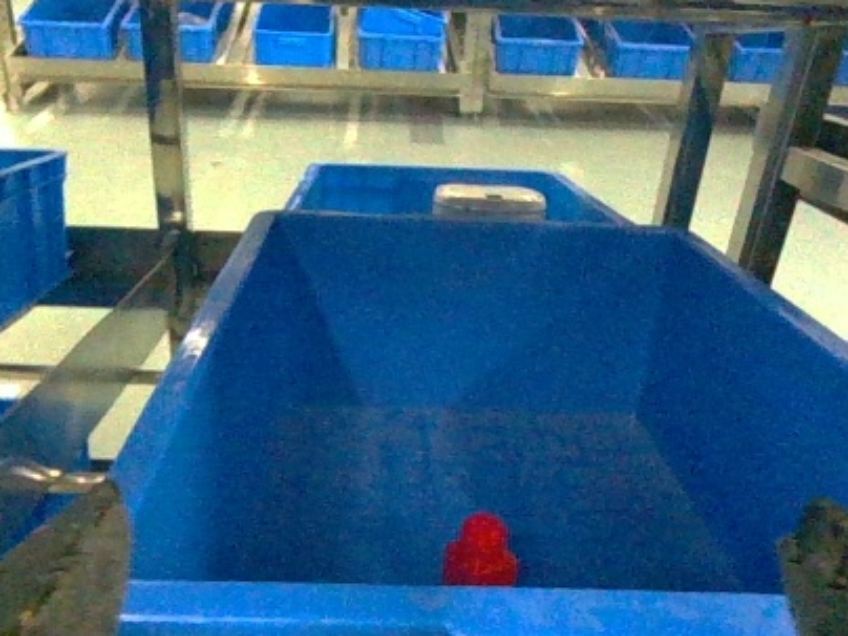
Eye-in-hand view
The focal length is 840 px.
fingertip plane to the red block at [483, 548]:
0.27 meters
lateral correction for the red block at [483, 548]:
right
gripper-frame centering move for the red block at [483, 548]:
right by 0.04 meters, down by 0.27 meters
